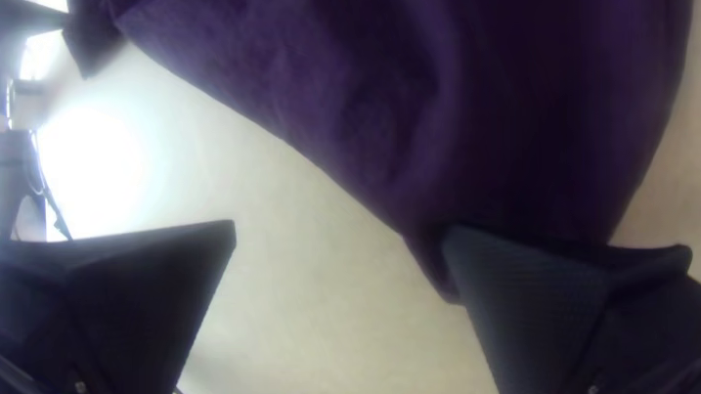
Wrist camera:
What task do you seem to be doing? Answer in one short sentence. I seem to be handling a piece of fabric on a pale surface, perhaps to fold or move it.
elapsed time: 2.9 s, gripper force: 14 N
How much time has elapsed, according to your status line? 2.9 s
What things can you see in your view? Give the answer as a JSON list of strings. ["dark purple fabric", "two dark gripper fingers", "pale surface", "bright glare"]
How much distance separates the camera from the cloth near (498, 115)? ~4.1 inches
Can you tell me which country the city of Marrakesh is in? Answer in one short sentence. Marrakesh is in Morocco.
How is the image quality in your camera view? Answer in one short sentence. The image is rather blurry, with a bright overexposed glare on the left side.
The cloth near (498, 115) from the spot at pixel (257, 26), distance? ~4.1 inches
